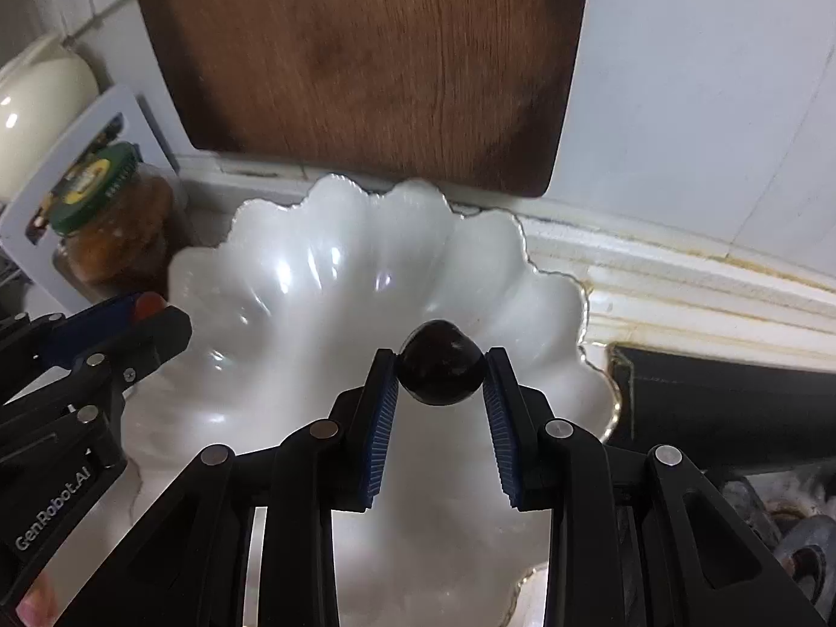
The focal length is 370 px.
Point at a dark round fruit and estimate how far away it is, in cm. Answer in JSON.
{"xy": [441, 372], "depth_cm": 11.0}
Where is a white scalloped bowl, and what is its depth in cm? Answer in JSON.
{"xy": [327, 278], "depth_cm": 25.8}
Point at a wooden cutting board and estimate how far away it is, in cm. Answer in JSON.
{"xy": [363, 6], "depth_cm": 13.6}
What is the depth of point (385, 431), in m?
0.089
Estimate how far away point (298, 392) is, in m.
0.223
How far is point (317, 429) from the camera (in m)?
0.078
